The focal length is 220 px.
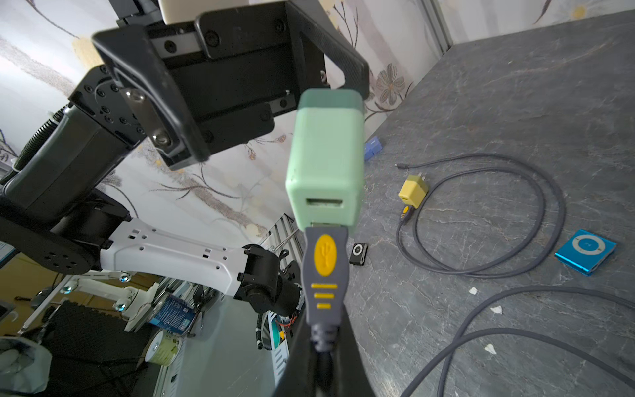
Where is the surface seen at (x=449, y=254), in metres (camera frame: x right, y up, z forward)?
(0.191, -0.086, 0.335)

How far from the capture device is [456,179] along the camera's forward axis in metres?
0.400

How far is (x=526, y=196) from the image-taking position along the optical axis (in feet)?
1.020

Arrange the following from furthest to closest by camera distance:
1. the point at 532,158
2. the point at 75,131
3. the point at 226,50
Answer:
the point at 532,158, the point at 75,131, the point at 226,50

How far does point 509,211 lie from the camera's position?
31.4 centimetres

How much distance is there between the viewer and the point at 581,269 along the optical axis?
23.1 centimetres

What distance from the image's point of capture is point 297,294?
1.519 ft

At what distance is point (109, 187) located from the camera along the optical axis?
23.03 inches

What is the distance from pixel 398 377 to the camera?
0.291 meters

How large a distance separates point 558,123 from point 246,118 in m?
0.452

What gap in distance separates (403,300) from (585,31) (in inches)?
21.50

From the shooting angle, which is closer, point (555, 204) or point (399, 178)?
point (555, 204)

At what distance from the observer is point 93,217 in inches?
12.35

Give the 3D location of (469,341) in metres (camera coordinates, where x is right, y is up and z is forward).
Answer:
(0.173, -0.164, 0.264)

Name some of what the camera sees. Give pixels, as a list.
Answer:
- USB plug (324,264)

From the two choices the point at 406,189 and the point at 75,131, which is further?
the point at 406,189

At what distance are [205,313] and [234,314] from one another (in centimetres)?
19.4

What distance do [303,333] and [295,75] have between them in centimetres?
14.3
